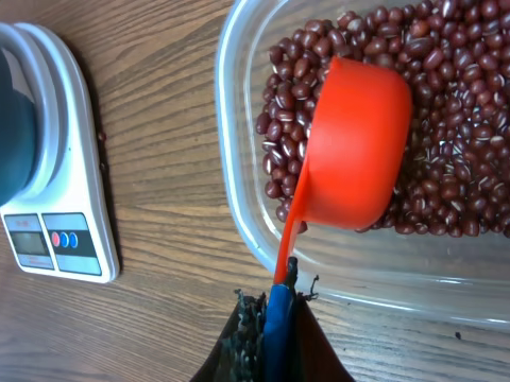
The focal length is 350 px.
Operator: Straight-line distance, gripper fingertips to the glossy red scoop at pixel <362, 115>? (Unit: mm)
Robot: 65 mm
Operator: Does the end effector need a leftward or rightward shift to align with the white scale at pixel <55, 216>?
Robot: left
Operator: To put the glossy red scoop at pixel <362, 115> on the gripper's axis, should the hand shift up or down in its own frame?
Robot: up
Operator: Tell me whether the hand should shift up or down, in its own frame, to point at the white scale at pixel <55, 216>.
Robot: down
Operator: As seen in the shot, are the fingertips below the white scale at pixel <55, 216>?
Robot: yes
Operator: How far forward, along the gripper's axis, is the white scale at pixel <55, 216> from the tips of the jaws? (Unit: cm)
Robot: 18.3 cm
